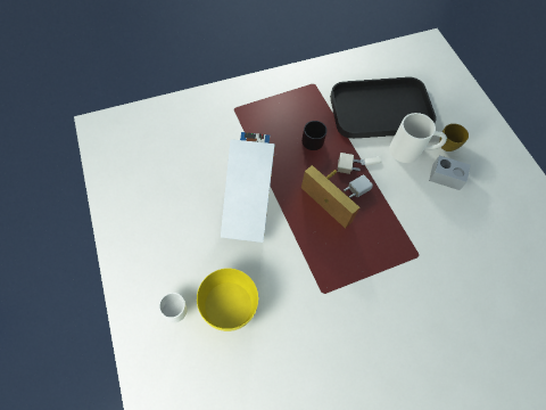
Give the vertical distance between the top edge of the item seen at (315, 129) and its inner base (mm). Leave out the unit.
41
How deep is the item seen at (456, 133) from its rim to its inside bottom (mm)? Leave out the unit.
43
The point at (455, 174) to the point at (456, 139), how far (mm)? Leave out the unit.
112
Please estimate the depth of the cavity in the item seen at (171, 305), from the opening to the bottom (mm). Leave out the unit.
35
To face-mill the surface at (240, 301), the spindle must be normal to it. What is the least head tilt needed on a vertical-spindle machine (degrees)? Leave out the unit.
0
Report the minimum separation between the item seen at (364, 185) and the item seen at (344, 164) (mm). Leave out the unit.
15
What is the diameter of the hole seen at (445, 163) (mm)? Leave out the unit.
24
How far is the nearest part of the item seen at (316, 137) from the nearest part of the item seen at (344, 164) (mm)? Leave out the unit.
47
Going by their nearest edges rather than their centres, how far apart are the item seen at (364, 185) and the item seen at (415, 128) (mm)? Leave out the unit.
98
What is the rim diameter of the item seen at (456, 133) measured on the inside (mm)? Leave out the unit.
51
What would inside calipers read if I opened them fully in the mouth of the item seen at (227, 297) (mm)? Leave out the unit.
112
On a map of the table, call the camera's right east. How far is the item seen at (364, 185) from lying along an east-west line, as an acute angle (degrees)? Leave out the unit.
33
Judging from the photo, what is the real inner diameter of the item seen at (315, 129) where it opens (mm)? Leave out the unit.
48
